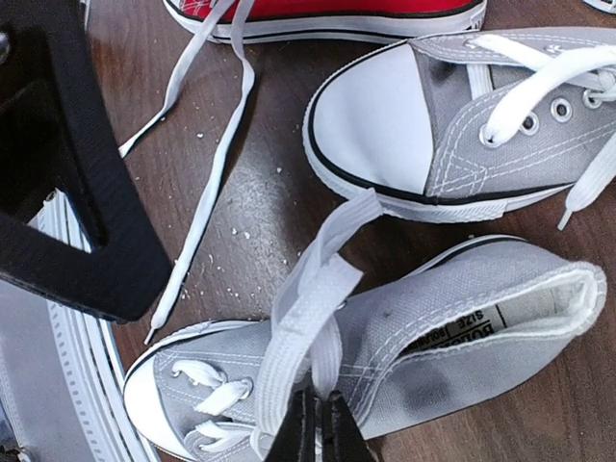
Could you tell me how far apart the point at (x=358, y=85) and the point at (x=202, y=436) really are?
17.7 centimeters
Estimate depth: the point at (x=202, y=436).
13.2 centimeters
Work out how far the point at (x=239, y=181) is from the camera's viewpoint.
19.4 centimeters
